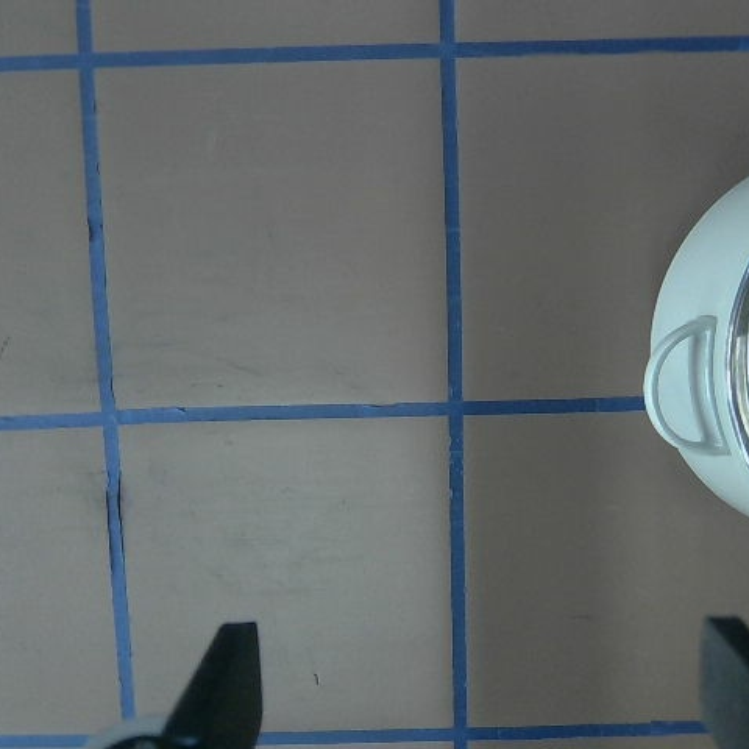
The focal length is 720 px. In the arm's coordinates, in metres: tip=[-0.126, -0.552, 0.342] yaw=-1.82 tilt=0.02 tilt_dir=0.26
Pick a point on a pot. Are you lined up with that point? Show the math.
Pot: pixel (702, 312)
Spot straight below the gripper: (441, 418)
Error right in the picture ~ 0.139 m
Error up in the picture ~ 0.071 m
Picture right, in the arm's axes = (cos(yaw), sin(yaw)) = (cos(-1.82), sin(-1.82)) = (-0.247, -0.969)
Picture up, in the arm's axes = (-sin(yaw), cos(yaw)) = (0.969, -0.247)
Move = error right * picture right + error up * picture up = 0.139 * (-0.247, -0.969) + 0.071 * (0.969, -0.247) = (0.034, -0.152) m
Goal = tip + move = (-0.126, -0.552) + (0.034, -0.152) = (-0.092, -0.704) m
Distance to move = sqrt(0.034**2 + (-0.152)**2) = 0.156 m
Lined up (within 0.02 m)? 0.156 >= 0.02, so no
